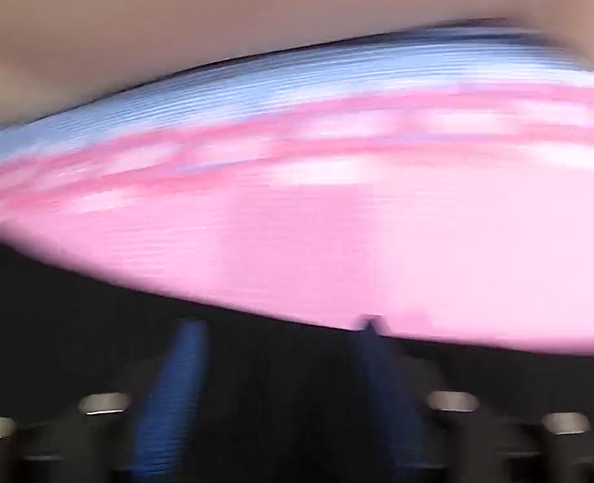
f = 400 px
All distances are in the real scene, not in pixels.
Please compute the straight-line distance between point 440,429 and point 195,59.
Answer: ~15.3 inches
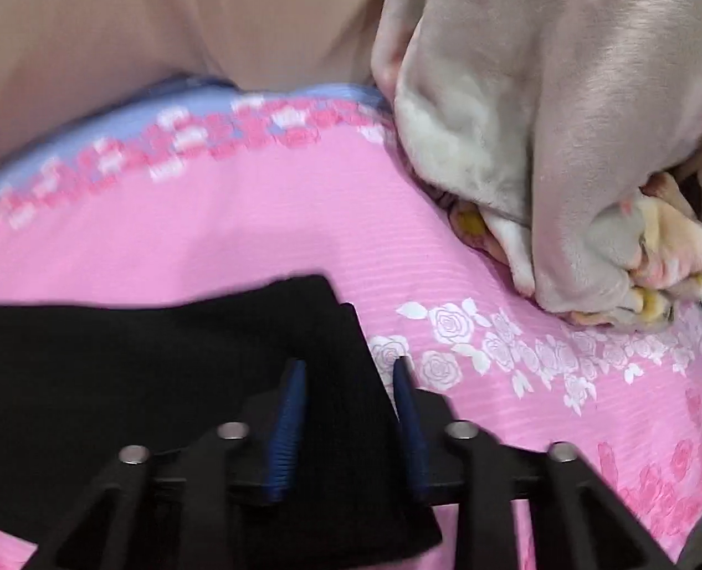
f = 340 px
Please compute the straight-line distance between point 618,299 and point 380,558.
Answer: ~7.9 inches
